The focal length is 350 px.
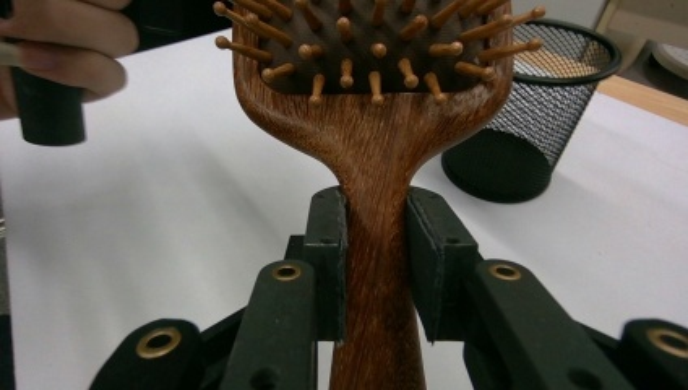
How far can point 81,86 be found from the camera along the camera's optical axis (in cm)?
16.6

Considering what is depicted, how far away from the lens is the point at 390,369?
7.9 centimetres

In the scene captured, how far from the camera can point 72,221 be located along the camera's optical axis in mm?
252

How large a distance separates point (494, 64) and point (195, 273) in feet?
0.666

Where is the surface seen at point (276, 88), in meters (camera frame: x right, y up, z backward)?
(-0.016, 0.026, -0.087)

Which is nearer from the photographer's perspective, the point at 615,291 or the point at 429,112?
the point at 429,112

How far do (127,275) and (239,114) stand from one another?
18.2cm

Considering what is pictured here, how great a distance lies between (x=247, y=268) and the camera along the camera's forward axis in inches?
8.75

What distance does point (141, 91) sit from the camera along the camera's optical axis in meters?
0.379

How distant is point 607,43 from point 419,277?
0.725 ft

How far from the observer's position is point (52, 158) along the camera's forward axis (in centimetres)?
30.2

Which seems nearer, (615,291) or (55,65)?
(55,65)

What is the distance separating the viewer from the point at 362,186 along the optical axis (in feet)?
0.284

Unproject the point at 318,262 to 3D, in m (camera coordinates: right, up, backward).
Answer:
(-0.005, -0.013, -0.070)

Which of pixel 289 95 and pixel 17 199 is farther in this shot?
pixel 17 199

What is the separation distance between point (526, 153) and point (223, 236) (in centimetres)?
20.8

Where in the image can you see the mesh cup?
[536, 104]

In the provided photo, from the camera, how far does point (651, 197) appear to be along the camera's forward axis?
25.6 centimetres
